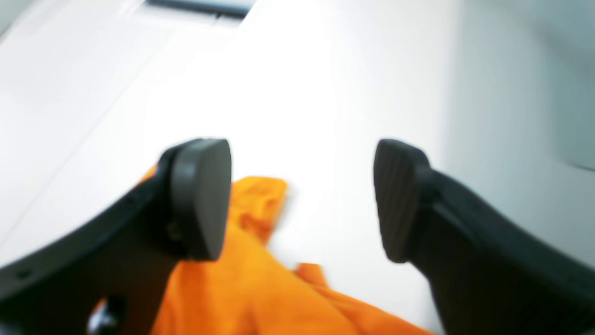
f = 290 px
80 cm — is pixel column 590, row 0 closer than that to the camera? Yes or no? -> yes
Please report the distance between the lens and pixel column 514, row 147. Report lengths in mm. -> approx. 318 mm
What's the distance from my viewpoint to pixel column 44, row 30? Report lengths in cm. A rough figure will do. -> approx. 47 cm
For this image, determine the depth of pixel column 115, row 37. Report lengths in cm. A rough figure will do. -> approx. 45 cm
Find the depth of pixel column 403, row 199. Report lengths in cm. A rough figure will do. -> approx. 8 cm
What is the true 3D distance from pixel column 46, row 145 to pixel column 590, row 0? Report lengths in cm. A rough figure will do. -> approx. 69 cm
